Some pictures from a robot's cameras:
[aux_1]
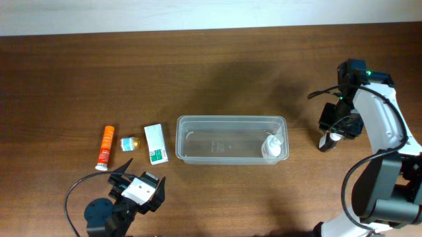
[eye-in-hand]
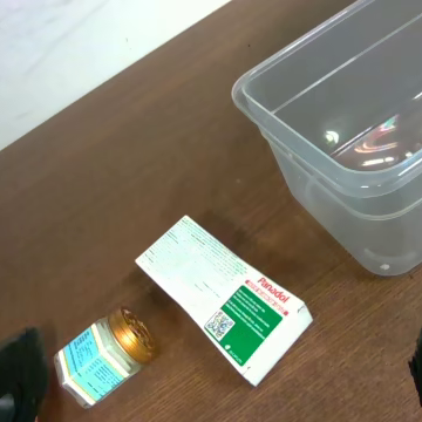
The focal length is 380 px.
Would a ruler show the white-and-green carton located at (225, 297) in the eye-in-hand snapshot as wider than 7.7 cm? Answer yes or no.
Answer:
No
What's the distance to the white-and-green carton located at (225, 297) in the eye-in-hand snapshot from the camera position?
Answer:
Estimated at 22.6 cm.
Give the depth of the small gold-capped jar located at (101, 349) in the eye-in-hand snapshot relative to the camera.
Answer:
22.2 cm or so.
